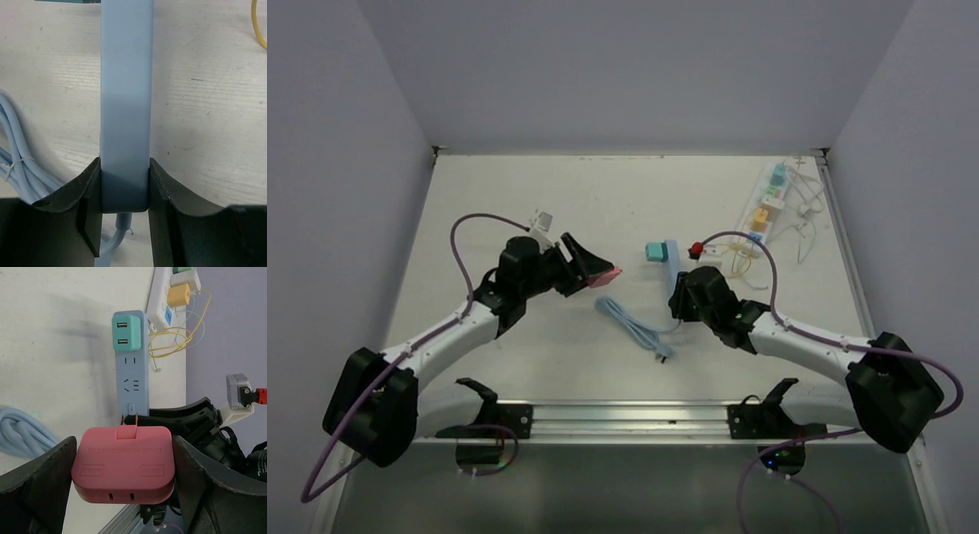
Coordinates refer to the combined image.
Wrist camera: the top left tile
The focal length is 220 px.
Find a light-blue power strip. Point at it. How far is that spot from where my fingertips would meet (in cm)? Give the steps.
Where the fingertips would meet: at (125, 163), depth ≈ 14.9 cm
Light-blue power strip: at (126, 84), depth ≈ 11.1 cm
Forward = object depth − fingertip depth = 11.1 − 14.9 = -3.8 cm
Right of the fingertips ≈ 0.1 cm
Down from the fingertips ≈ -4.5 cm
Total distance = √(forward² + right² + down²) = √((-3.8)² + 0.1² + (-4.5)²) = 5.9 cm
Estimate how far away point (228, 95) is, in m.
0.17
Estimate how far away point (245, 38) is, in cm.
16.9
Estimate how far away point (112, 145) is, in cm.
11.5
